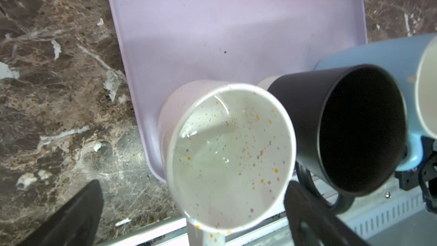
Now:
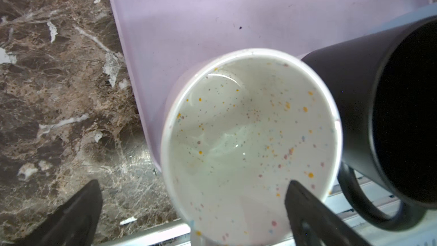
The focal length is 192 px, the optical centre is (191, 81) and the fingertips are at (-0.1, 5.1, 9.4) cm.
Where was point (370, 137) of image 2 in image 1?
[317, 148]
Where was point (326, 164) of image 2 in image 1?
[286, 162]
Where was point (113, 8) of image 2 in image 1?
[117, 30]
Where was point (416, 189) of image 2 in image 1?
[348, 184]
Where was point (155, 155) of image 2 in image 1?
[151, 163]
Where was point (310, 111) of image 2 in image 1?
[273, 123]
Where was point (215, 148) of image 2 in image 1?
[201, 153]
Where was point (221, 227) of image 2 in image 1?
[214, 220]
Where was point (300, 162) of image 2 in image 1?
[268, 161]
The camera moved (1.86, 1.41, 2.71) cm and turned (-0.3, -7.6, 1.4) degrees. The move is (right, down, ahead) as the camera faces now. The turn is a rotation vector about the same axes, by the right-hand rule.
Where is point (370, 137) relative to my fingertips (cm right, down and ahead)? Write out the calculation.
In image 1: (317, 148)
Lens distortion: small, but non-square pixels can throw off triangulation
Depth by eye ~ 8.7 cm
Right of the camera ~ 8.1 cm
Down from the camera ~ 2.3 cm
Offset = (right, down, depth) - fingertips = (8.1, 2.3, 8.7) - (-0.1, 5.1, 9.4) = (8.2, -2.8, -0.7) cm
Between the fingers? no
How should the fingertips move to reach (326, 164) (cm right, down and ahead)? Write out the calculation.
In image 1: (286, 162)
Lens distortion: small
With the camera's turn undone = (286, 162) rotated by (0.3, 7.6, -1.4) degrees = (322, 164)
Shift in x = 322 - 326 = -4 px, too small to triangulate
Depth by eye ~ 9.6 cm
Right of the camera ~ 6.8 cm
Down from the camera ~ 3.9 cm
Offset = (right, down, depth) - fingertips = (6.8, 3.9, 9.6) - (-0.1, 5.1, 9.4) = (6.9, -1.2, 0.2) cm
Between the fingers? no
